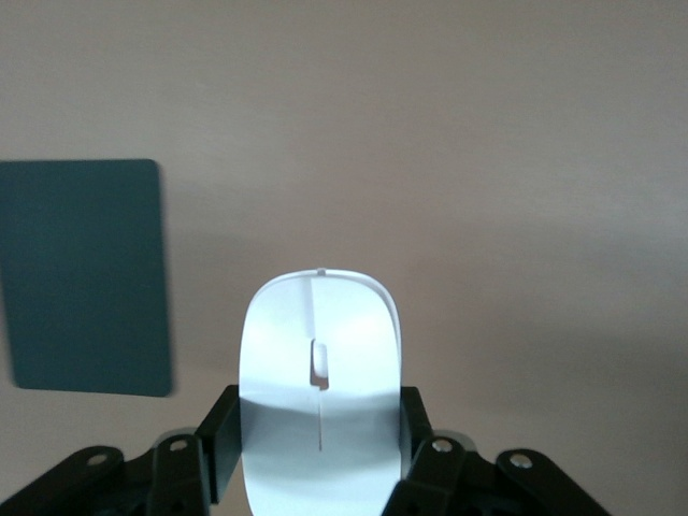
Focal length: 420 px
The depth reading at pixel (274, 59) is 12.5 inches.
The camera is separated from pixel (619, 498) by 13.4 inches.
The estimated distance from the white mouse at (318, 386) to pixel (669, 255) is 12.1 inches.
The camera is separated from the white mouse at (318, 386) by 5.5 inches.
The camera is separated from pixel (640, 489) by 13.3 inches.
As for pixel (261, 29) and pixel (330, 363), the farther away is pixel (261, 29).
